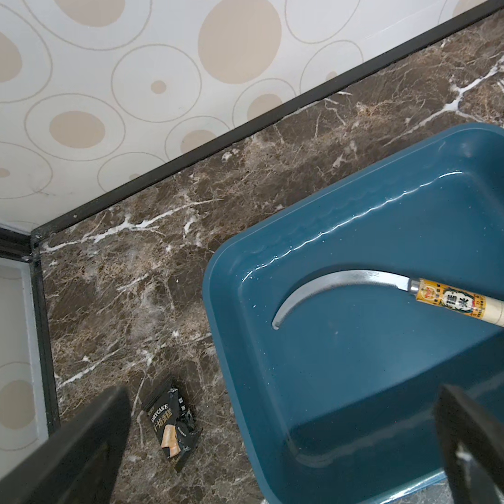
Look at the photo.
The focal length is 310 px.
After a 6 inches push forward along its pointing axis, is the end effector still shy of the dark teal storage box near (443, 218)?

Yes.

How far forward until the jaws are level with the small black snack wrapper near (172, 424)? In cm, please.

14.7

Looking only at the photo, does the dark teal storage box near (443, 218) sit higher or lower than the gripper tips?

Higher.

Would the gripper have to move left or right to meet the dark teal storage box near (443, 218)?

right

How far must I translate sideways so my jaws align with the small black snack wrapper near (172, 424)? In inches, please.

4.7 to the left

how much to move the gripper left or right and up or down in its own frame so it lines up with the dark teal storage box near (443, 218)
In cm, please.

18.4 to the right, 6.6 down

